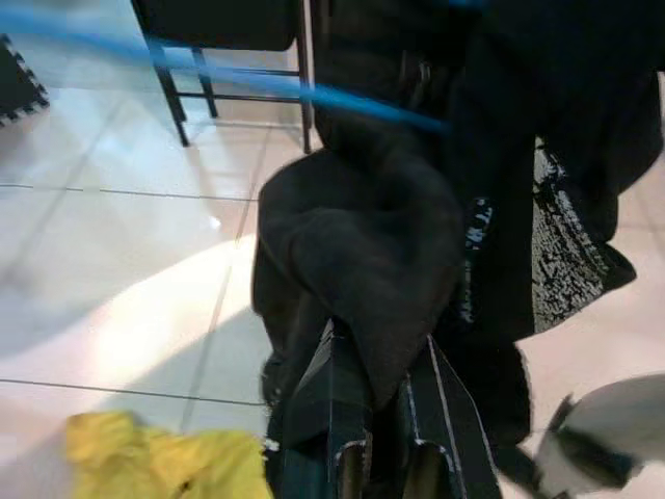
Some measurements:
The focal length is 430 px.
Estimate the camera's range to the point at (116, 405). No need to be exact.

838mm.

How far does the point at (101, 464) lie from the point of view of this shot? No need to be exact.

764mm.

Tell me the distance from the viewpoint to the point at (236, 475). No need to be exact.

763mm.

